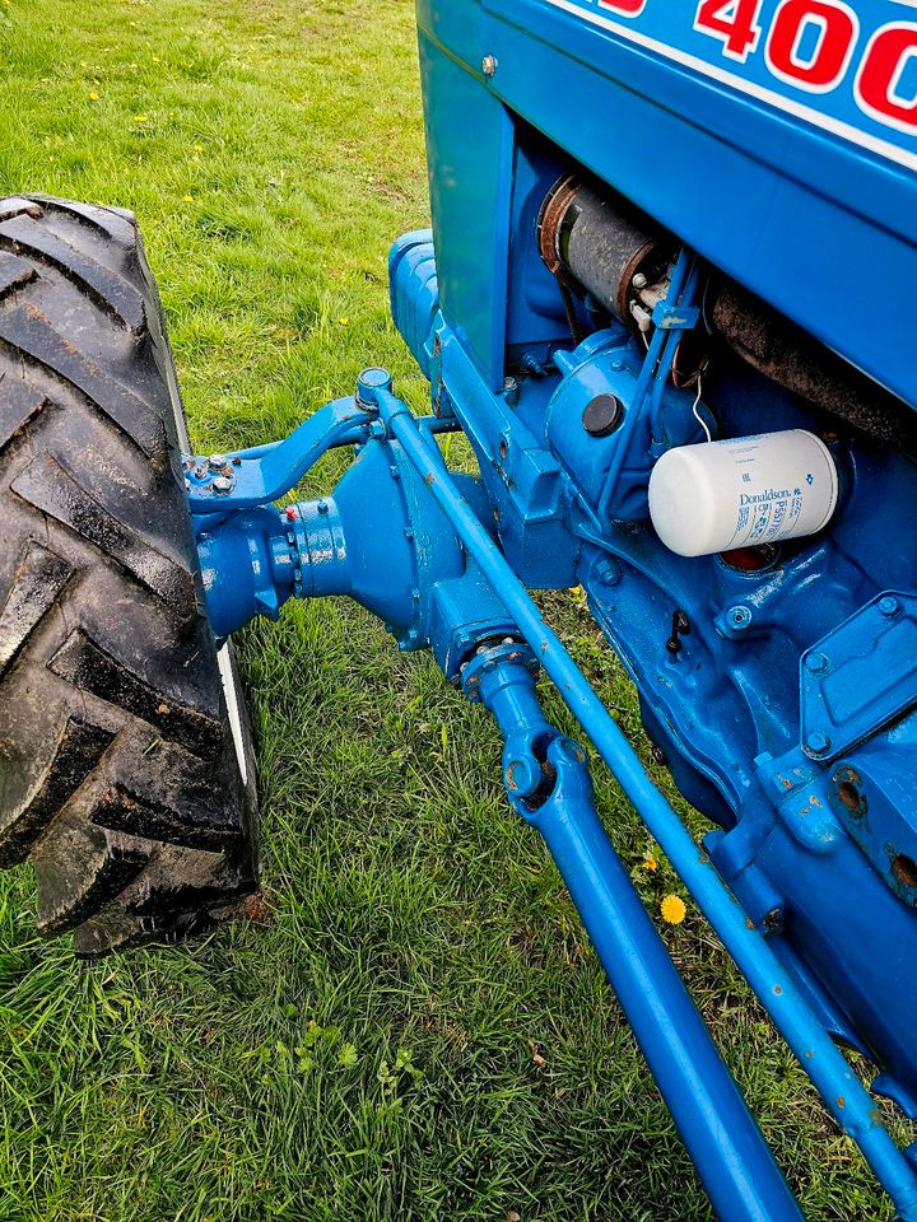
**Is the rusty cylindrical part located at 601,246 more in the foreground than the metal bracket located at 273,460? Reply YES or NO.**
YES

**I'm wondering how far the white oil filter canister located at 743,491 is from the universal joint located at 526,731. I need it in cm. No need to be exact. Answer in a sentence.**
The distance separating the universal joint located at 526,731 and the white oil filter canister located at 743,491 is roughly 35 cm.

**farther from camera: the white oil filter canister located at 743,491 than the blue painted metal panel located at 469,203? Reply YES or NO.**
NO

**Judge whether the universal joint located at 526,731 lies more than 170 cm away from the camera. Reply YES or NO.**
NO

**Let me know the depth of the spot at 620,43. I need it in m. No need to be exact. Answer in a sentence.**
From the viewpoint of this photo, the spot at 620,43 is 0.89 m away.

